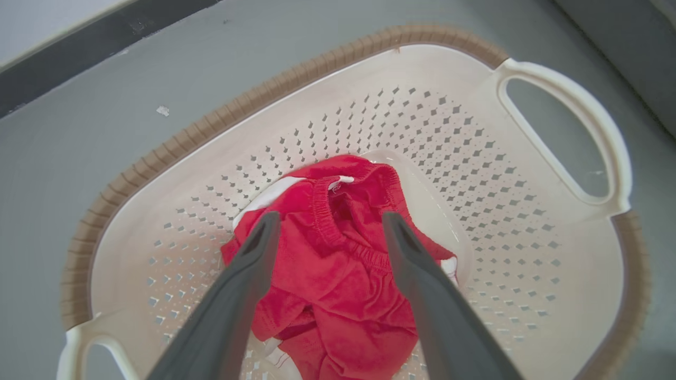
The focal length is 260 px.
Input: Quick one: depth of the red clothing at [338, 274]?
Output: Around 8.4 in.
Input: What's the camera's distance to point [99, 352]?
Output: Around 9.4 in.
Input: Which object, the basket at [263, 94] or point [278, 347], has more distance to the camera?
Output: Point [278, 347].
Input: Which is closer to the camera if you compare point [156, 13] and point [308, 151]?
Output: Point [308, 151].
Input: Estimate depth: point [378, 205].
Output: Around 10.3 in.
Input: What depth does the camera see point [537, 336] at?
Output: Around 6.5 in.
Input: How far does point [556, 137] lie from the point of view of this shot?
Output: Around 13.5 in.
